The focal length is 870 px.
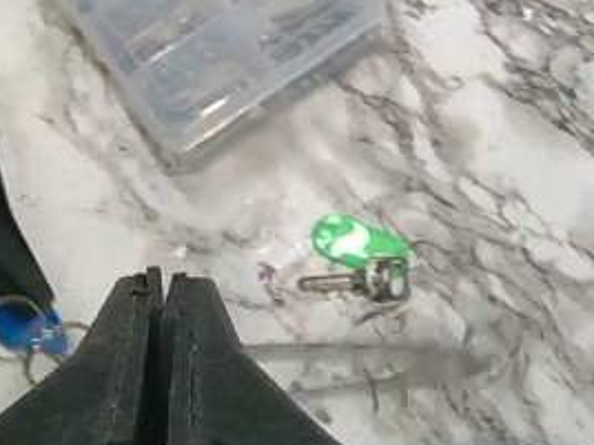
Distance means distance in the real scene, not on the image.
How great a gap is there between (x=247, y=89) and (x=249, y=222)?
68 mm

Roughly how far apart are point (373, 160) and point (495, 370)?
120mm

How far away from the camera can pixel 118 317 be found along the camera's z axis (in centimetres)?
12.0

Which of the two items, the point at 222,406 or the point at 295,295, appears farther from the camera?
the point at 295,295

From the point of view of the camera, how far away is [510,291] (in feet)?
1.364

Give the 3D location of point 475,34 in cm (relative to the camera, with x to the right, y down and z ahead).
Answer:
(9.5, -10.1, 47.1)

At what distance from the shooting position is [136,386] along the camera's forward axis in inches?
3.67

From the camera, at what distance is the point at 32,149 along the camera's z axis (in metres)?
0.480

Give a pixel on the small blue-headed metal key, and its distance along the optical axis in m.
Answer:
(21, 326), 0.231 m

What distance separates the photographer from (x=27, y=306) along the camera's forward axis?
233 millimetres

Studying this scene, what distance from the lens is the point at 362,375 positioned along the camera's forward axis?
409mm

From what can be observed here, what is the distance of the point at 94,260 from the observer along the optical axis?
0.449m

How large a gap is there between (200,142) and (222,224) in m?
0.044

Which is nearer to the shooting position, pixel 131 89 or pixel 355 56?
pixel 131 89

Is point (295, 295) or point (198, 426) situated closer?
point (198, 426)

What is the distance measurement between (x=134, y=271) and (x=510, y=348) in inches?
7.33

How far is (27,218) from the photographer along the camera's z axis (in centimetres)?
46.3

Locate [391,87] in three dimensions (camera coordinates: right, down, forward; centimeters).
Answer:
(4.9, -7.2, 46.6)
